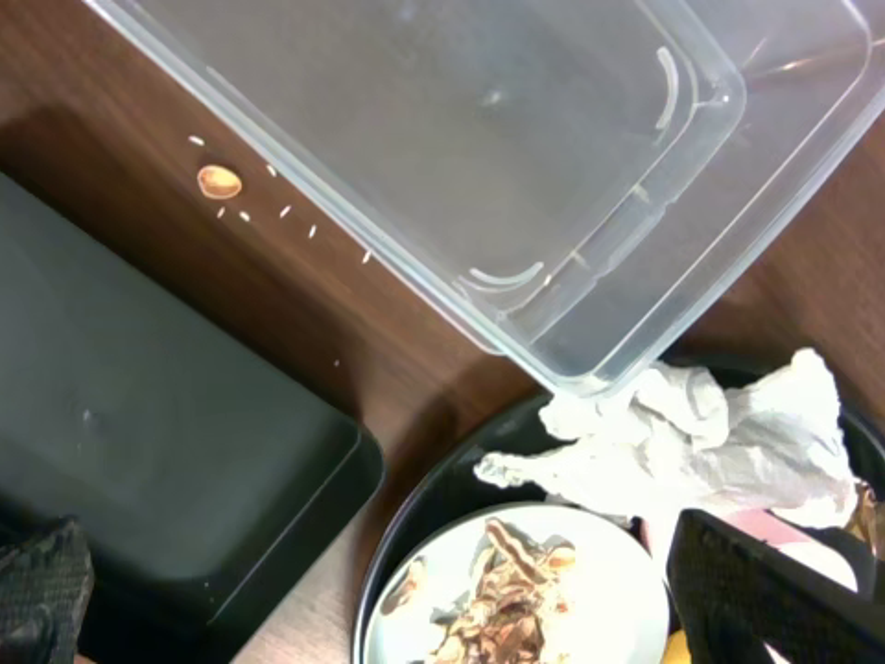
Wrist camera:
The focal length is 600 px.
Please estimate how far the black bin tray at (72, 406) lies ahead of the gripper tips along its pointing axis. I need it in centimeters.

About 19.6 cm

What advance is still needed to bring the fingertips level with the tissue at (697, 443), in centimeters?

About 18.7 cm

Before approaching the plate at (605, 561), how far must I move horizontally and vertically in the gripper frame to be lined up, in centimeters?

Right: 13.2 cm and down: 20.9 cm

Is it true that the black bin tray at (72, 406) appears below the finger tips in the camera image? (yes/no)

No

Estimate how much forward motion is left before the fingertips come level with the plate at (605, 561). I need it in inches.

About 7.5 in

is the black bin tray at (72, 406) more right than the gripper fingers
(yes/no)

No

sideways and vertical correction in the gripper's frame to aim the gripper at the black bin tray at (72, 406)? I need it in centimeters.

Left: 16.6 cm and down: 10.2 cm

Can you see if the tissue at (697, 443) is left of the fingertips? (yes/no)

No

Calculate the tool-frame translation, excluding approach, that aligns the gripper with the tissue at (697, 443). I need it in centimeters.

Right: 16.5 cm and down: 11.9 cm

